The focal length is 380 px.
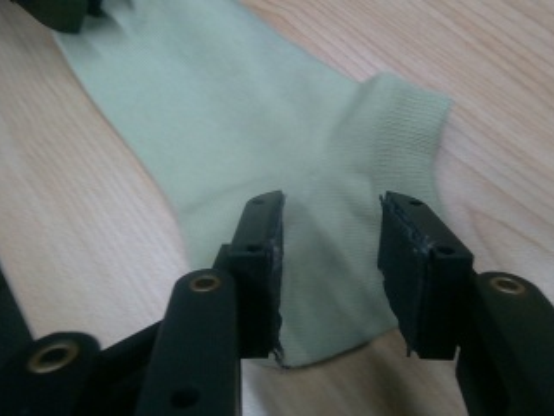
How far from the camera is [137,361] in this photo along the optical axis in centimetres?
6.3

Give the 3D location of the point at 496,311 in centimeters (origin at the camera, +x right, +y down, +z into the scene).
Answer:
(3.5, 1.7, 5.9)

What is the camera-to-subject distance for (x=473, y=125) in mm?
123

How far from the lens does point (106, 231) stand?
0.13 meters

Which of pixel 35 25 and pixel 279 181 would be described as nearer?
pixel 279 181

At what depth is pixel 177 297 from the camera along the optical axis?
6.5cm

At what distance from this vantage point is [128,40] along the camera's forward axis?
15.5 cm

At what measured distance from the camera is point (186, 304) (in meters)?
0.06

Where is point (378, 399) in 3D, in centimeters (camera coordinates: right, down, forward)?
(2.7, 5.1, 9.8)

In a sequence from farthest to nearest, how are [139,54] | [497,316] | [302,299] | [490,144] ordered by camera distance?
[139,54]
[490,144]
[302,299]
[497,316]

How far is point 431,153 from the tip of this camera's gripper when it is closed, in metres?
0.04

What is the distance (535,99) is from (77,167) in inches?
6.41

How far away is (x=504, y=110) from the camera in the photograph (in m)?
0.12

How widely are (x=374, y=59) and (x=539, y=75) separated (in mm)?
57

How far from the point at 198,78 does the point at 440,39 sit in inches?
3.61

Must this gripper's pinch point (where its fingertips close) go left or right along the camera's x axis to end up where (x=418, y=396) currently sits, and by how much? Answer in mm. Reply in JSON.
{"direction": "right", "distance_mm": 23}

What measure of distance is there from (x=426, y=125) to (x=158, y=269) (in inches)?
3.85

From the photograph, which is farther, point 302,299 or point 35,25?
point 35,25

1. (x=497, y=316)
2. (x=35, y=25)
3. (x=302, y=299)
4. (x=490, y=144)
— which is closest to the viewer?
(x=497, y=316)

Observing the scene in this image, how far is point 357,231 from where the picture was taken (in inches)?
3.73

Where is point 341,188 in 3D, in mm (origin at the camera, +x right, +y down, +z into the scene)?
(17, -5, 99)

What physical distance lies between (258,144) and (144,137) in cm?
5.1

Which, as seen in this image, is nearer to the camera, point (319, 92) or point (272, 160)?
point (272, 160)

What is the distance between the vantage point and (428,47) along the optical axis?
0.14 meters

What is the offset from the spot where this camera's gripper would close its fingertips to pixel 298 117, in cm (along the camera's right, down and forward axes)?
(-0.8, -3.3, 0.0)

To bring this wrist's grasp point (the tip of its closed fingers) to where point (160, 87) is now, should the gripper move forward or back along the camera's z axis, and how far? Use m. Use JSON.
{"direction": "forward", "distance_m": 0.031}

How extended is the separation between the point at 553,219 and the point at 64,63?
7.49 inches
